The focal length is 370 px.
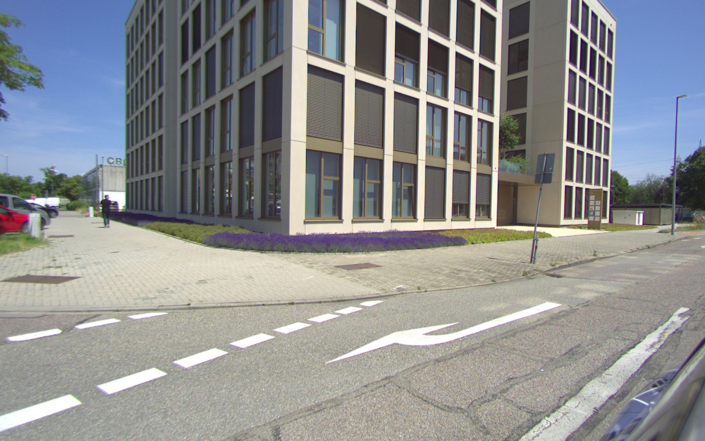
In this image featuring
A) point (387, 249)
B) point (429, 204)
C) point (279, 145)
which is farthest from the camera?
point (429, 204)

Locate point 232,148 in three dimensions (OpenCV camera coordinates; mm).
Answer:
(-6468, -3764, 19761)

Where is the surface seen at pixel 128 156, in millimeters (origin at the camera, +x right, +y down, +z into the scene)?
(-26538, -7265, 43281)

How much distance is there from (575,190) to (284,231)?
31802 millimetres

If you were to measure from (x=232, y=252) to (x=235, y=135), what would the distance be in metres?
9.80

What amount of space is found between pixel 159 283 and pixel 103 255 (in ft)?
14.4

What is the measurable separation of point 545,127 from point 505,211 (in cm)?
861

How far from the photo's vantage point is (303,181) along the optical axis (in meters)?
15.7

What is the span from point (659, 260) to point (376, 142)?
1231cm

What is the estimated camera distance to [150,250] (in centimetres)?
1173

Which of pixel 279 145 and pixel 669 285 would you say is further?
pixel 279 145

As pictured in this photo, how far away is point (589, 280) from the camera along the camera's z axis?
30.6 ft

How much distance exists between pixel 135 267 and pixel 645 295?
36.8ft

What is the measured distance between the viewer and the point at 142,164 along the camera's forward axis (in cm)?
3748

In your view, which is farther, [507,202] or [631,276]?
[507,202]

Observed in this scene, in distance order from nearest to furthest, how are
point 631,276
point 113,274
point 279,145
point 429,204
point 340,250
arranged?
point 113,274 → point 631,276 → point 340,250 → point 279,145 → point 429,204

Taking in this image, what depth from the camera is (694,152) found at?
7944 cm

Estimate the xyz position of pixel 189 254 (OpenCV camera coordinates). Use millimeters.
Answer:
(-4939, 993, 11132)

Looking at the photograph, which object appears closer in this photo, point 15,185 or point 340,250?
point 340,250

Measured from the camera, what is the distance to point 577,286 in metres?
8.50

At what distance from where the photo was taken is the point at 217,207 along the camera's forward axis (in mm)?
21573

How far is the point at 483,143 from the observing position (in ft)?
82.7

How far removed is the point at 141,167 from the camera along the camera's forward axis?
3948 centimetres
